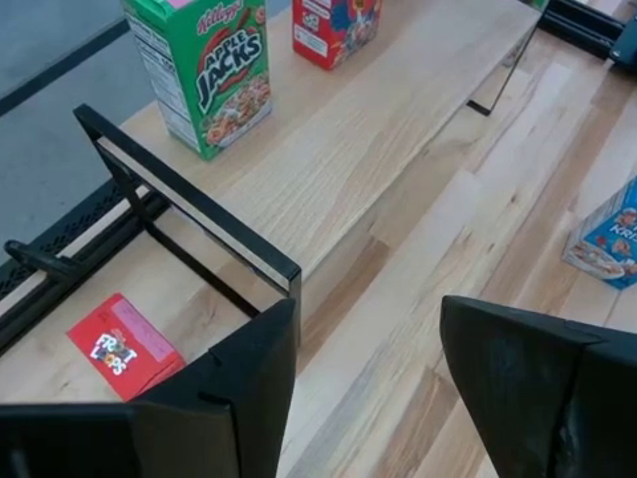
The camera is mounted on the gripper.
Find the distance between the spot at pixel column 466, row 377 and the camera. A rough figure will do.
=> It's 9 cm away.
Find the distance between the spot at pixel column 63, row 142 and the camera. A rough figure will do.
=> It's 156 cm away.
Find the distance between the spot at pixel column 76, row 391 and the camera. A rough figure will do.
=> It's 38 cm away.
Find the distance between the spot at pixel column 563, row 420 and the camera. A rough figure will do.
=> It's 6 cm away.
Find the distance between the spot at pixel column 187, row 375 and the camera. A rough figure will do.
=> It's 7 cm away.
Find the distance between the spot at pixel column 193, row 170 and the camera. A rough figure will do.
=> It's 32 cm away.
